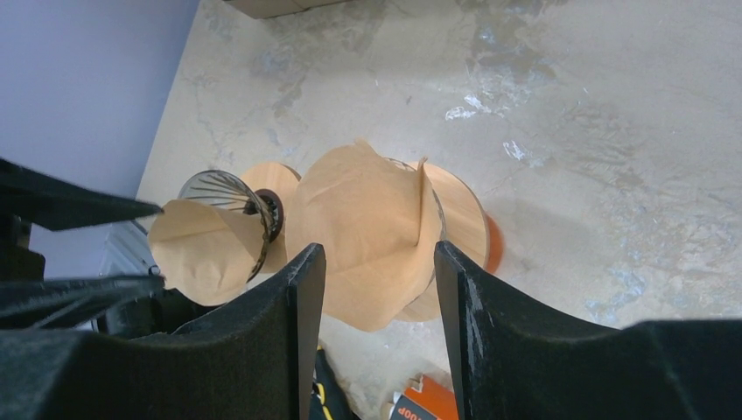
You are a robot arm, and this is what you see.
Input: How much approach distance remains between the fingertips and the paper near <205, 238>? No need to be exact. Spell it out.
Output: One hundred thirty-nine millimetres.
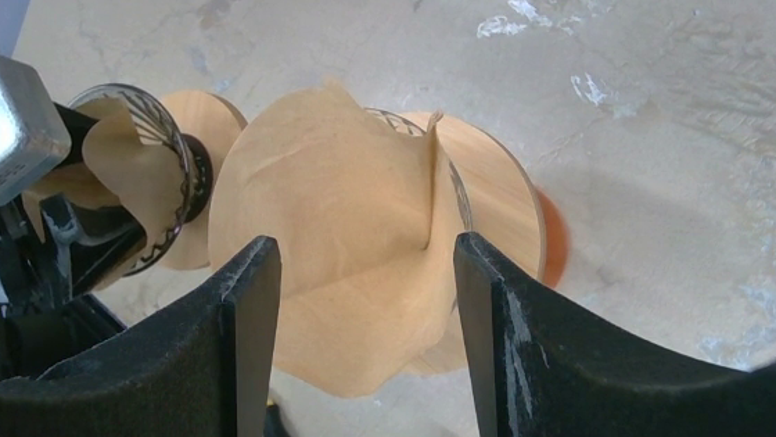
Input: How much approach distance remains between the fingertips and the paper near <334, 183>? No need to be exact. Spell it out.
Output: Fifty-nine millimetres.
